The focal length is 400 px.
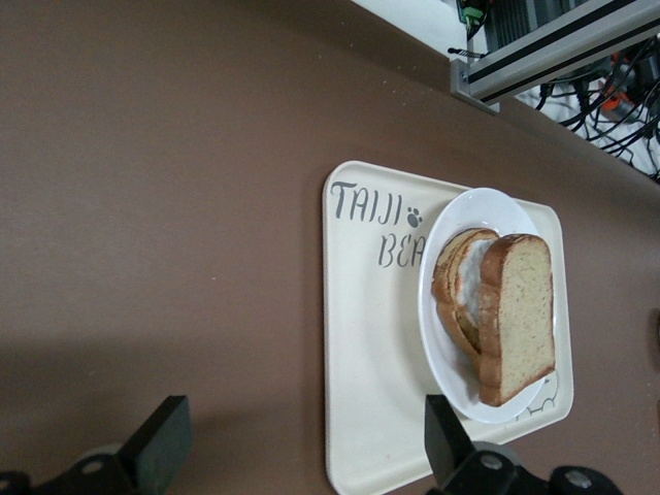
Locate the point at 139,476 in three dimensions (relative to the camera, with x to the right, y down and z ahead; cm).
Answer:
(-5.6, 6.5, 11.3)

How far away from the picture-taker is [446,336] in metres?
0.382

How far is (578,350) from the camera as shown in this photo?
0.549 meters

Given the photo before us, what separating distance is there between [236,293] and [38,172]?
12.9 cm

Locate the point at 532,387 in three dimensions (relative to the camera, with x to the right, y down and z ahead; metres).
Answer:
(0.222, 0.151, 0.442)

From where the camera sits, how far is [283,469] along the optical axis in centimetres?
27.5

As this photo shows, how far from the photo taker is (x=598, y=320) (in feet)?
1.963

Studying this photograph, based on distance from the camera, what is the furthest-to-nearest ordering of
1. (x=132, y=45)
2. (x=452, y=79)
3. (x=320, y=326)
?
(x=452, y=79), (x=320, y=326), (x=132, y=45)

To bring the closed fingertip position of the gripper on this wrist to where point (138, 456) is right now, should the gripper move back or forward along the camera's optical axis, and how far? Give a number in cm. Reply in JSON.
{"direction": "back", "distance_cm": 5.0}

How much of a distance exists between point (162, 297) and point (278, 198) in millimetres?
107

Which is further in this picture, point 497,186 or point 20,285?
point 497,186

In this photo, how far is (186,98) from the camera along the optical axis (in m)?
0.261

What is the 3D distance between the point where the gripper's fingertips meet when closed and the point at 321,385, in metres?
0.142

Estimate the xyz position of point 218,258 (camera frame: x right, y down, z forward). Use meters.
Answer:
(-0.076, 0.004, 0.263)

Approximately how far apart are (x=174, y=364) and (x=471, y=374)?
0.281m

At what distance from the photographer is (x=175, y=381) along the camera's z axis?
240 mm

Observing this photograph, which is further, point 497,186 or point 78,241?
point 497,186

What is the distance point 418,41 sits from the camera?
0.412 metres

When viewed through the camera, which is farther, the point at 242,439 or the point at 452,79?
the point at 452,79

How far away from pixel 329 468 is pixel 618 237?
0.646 meters

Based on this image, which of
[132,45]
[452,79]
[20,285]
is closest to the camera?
[20,285]

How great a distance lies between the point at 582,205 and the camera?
0.603m

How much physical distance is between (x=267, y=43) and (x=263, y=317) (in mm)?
205

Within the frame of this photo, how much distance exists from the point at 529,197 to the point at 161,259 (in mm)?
454

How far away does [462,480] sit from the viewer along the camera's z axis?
9.6cm

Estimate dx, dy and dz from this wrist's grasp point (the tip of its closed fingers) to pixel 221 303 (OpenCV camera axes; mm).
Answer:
(-63, -28, 97)

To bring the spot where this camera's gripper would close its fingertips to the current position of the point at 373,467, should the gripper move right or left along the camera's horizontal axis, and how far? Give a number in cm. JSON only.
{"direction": "right", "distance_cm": 4.3}
